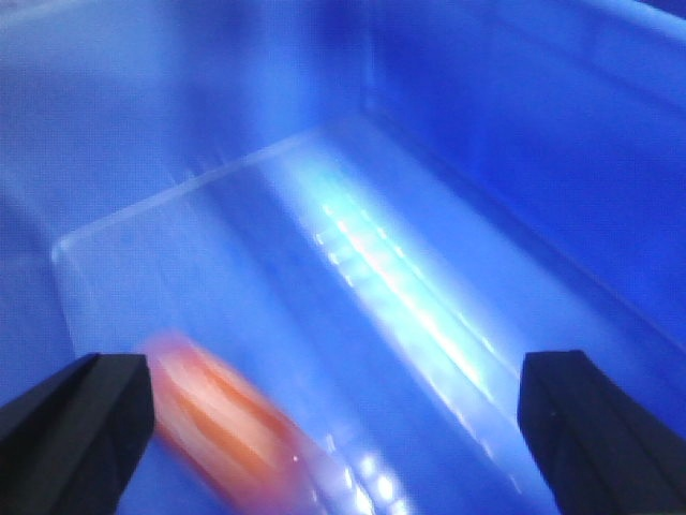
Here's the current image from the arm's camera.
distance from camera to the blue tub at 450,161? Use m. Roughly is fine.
Approx. 0.41 m.
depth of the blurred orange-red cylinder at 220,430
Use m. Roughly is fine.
Approx. 0.28 m.
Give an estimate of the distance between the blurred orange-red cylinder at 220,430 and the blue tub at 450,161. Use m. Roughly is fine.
Approx. 0.25 m.
